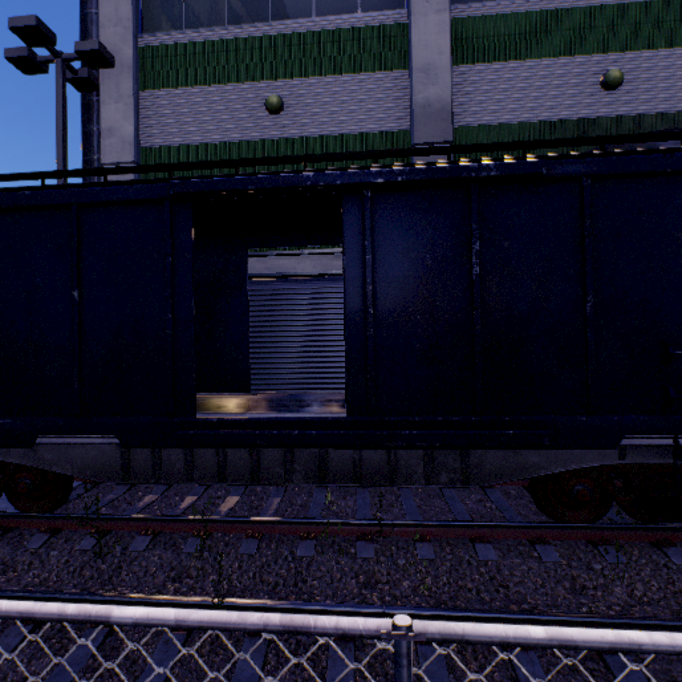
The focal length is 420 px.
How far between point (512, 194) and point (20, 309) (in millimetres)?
6781

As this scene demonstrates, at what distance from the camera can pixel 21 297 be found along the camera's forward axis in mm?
5690

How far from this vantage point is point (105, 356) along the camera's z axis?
5640 millimetres

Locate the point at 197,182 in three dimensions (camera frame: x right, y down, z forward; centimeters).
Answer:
(-189, -207, 543)

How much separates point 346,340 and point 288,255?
18.9ft

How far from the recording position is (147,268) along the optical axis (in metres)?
5.62

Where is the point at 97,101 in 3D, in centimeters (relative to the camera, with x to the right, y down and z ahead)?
(-695, -683, 1168)

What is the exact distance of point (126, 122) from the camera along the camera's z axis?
1067 cm

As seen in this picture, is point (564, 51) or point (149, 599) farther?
point (564, 51)

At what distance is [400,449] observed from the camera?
5456mm

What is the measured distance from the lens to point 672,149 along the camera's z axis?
5.31 m

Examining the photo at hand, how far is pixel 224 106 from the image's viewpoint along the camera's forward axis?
10.8m

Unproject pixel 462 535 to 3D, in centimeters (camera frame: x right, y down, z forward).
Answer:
(160, 258, 576)

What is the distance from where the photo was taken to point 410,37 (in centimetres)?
1044

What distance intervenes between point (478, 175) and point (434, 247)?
981 mm

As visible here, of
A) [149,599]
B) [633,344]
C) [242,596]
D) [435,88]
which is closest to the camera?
[149,599]

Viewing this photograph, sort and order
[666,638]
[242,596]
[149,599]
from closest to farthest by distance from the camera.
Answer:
[666,638], [149,599], [242,596]

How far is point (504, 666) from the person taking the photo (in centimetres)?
361

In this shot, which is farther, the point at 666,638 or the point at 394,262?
the point at 394,262

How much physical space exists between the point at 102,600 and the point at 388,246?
5.00 meters

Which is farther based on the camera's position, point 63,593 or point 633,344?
point 633,344

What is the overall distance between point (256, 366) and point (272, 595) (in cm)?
679

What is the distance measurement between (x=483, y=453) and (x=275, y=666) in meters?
3.40
